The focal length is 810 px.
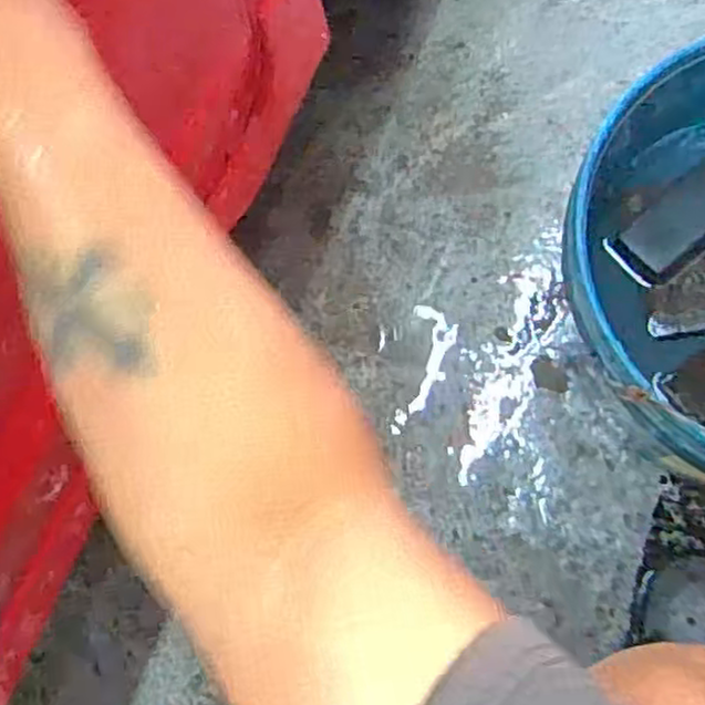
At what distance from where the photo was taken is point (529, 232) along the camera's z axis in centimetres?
83.5

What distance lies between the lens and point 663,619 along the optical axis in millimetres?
718

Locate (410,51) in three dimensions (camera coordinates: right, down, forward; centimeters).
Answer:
(6.8, -35.2, 90.0)

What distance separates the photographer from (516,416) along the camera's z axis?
80.1 centimetres

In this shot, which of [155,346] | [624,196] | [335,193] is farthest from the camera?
[335,193]

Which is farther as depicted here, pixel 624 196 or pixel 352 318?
pixel 352 318

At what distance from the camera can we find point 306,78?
70.5 cm

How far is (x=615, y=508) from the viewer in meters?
0.77

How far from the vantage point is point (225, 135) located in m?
0.63

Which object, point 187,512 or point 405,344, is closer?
point 187,512

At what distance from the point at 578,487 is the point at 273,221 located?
0.41 metres

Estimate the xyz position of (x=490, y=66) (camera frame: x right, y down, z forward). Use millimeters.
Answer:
(160, -329, 885)

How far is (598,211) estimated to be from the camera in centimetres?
60.0

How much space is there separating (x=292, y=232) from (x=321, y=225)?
0.106 feet

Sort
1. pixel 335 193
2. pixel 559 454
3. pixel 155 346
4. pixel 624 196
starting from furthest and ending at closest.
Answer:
pixel 335 193
pixel 559 454
pixel 624 196
pixel 155 346

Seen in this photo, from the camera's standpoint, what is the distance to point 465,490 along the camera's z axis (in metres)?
0.80

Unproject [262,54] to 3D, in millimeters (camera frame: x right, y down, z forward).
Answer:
(-71, -238, 621)

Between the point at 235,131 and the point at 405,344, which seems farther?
the point at 405,344

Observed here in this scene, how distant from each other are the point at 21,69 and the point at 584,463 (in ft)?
2.09

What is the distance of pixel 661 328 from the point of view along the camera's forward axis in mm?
592

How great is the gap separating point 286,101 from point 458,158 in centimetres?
25.2

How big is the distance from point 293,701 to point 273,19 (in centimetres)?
49.6
